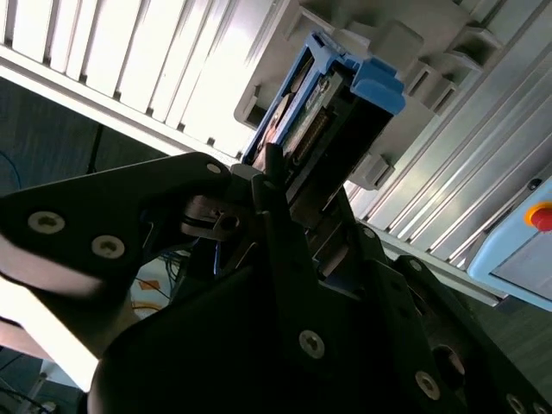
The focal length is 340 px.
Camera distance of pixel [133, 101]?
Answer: 39.8 centimeters
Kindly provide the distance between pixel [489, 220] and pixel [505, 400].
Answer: 47.7 centimeters
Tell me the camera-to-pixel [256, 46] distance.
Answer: 36.7 centimeters
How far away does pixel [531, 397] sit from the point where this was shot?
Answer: 8.5 centimeters
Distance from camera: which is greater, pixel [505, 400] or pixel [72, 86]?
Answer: pixel [72, 86]
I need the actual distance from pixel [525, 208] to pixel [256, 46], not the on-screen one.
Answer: 37.9 centimeters
